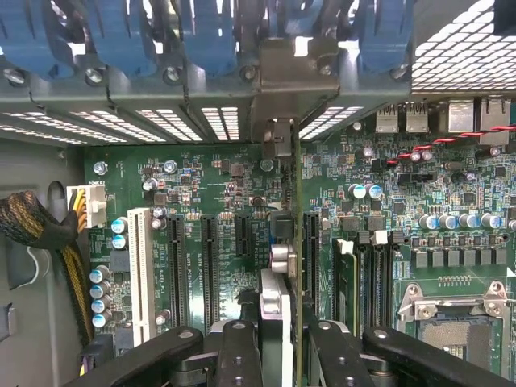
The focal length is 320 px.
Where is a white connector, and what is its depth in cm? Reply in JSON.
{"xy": [95, 193], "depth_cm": 17.8}
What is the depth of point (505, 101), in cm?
17.0
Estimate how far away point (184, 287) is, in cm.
19.6
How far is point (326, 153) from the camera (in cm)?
19.7
